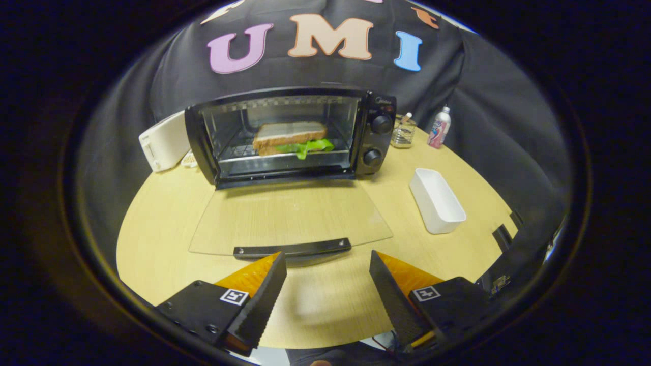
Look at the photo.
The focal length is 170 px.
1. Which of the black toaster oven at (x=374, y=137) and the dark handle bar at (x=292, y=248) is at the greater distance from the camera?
The black toaster oven
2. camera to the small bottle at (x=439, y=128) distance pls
Roughly 47.1 centimeters
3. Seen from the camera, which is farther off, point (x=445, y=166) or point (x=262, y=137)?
Point (x=445, y=166)
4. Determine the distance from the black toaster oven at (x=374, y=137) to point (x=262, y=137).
Roughly 18.1 centimeters
